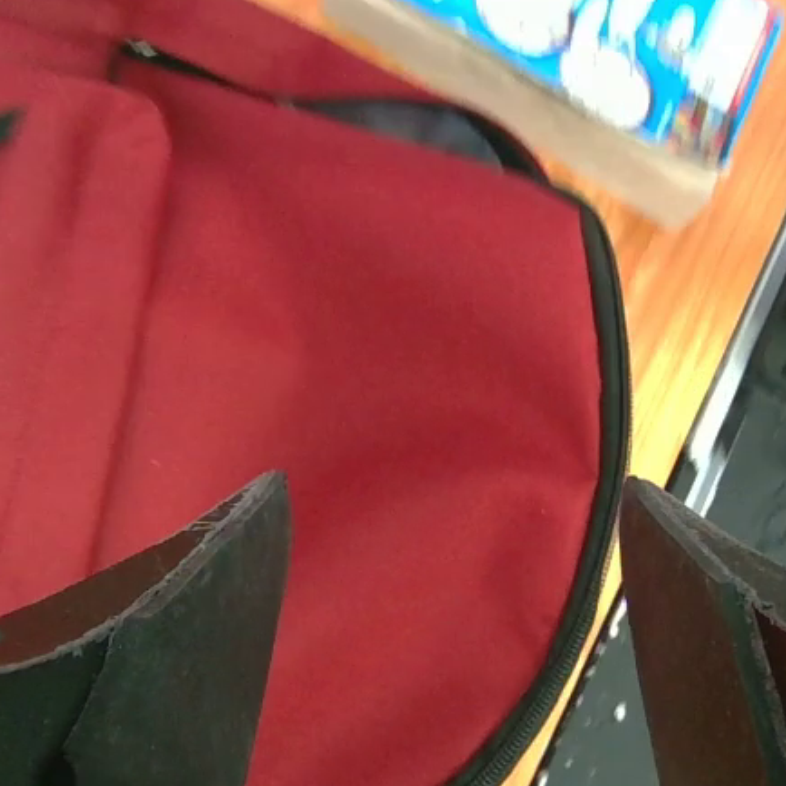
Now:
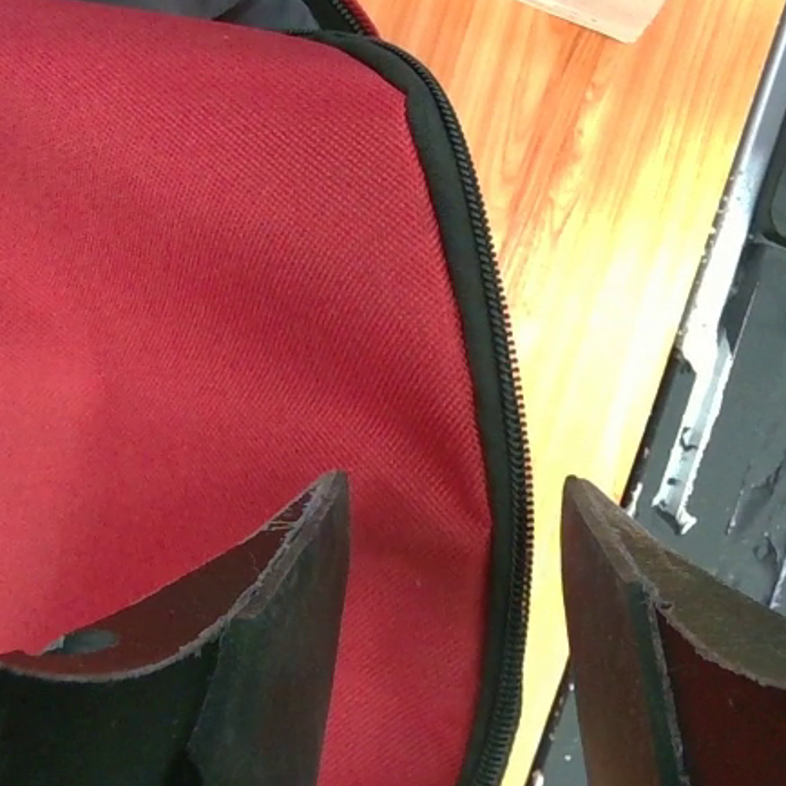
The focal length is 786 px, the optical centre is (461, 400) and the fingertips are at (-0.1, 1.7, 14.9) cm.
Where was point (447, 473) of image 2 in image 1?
[574, 444]
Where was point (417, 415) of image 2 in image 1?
[557, 402]
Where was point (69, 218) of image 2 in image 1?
[314, 255]
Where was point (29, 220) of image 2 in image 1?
[280, 253]
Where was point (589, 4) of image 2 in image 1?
[652, 200]
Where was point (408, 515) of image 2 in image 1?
[539, 472]
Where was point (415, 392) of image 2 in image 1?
[557, 387]
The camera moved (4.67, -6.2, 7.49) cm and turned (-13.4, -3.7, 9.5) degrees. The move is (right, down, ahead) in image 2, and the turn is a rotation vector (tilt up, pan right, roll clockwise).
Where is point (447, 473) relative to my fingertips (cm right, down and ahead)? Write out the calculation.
In image 1: (574, 444)
Lens distortion: small
With the camera's turn undone = (574, 444) rotated by (13.4, 3.7, -9.5) degrees = (619, 234)
Disparity in y = 234 - 473 = -239 px
Pixels from centre = 234 - 400 = -166 px
Depth = (focal length * move down - pixels from centre * move ahead) / disparity = (786 * (-6.2) - (-166) * 7.49) / (-239) = (-4873.2 - (-1243.34)) / (-239) = -3629.86 / (-239) = 15.2 cm
Right of the camera = (x - centre x) * depth / focal length = (447 - 461) * 15.2 / 786 = -0.3 cm
Down from the camera = (y - centre y) * depth / focal length = (473 - 400) * 15.2 / 786 = 1.4 cm
Offset = (right, down, depth) - fingertips = (-0.3, 1.4, 15.2) - (-0.1, 1.7, 14.9) = (-0.2, -0.3, 0.3) cm
Between the fingers? yes
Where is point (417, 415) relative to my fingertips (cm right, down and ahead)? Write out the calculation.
In image 1: (557, 402)
Lens distortion: small
With the camera's turn undone = (557, 402) rotated by (13.4, 3.7, -9.5) degrees = (596, 194)
Disparity in y = 194 - 415 = -221 px
Pixels from centre = 194 - 400 = -206 px
Depth = (focal length * move down - pixels from centre * move ahead) / disparity = (786 * (-6.2) - (-206) * 7.49) / (-221) = (-4873.2 - (-1542.94)) / (-221) = -3330.26 / (-221) = 15.1 cm
Right of the camera = (x - centre x) * depth / focal length = (417 - 461) * 15.1 / 786 = -0.8 cm
Down from the camera = (y - centre y) * depth / focal length = (415 - 400) * 15.1 / 786 = 0.3 cm
Offset = (right, down, depth) - fingertips = (-0.8, 0.3, 15.1) - (-0.1, 1.7, 14.9) = (-0.7, -1.4, 0.2) cm
Between the fingers? maybe
